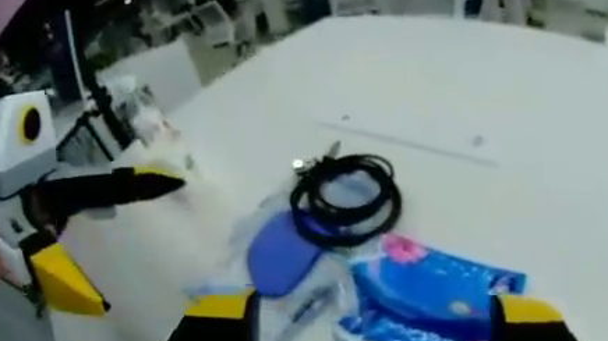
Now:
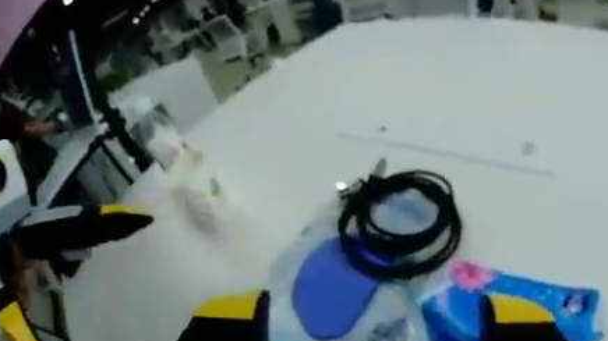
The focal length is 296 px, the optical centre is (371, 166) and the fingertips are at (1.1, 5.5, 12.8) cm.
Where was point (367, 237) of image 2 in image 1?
[316, 210]
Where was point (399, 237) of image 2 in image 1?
[343, 210]
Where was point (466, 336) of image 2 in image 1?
[391, 300]
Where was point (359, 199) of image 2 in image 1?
[312, 177]
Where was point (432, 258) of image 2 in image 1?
[372, 231]
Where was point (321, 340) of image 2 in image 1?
[266, 297]
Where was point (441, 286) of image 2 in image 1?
[373, 255]
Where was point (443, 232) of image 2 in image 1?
[383, 208]
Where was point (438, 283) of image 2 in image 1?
[370, 253]
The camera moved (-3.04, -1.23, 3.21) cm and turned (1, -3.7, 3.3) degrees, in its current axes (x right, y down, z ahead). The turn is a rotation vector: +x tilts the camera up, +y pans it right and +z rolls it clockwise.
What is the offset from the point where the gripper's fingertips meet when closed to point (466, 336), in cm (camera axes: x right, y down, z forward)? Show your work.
In image 1: (391, 300)
Lens distortion: too large to triangulate
Depth by eye ≈ 16.5 cm
Right of the camera ≈ 6.3 cm
Down from the camera ≈ 11.2 cm
From the fingertips = (right, down, depth) − fingertips = (6.3, 11.2, 16.5) − (1.1, 5.5, 12.8) = (5.2, 5.7, 3.7) cm
Is that point where the fingertips would close? no
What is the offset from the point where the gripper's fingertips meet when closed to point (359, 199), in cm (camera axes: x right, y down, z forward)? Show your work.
In image 1: (312, 177)
Lens distortion: small
Corrected for the turn = (312, 177) rotated by (-1, 3.7, -3.3) degrees = (332, 185)
Parallax in x = 332 − 359 = -27 px
Pixels from centre = 332 − 371 = -39 px
Depth = (focal length × move right − pixels from centre × move ahead) / parallax = (296 × (-3.04) − (-39) × 3.21) / (-27) = (-899.84 − (-125.19)) / (-27) = -774.65 / (-27) = 28.7 cm
Right of the camera = (x − centre x) × depth / focal length = (359 − 371) × 28.7 / 296 = -1.2 cm
Down from the camera = (y − centre y) × depth / focal length = (199 − 166) × 28.7 / 296 = 3.2 cm
From the fingertips = (right, down, depth) − fingertips = (-1.2, 3.2, 28.7) − (1.1, 5.5, 12.8) = (-2.3, -2.3, 15.9) cm
Is that point where the fingertips would close? no
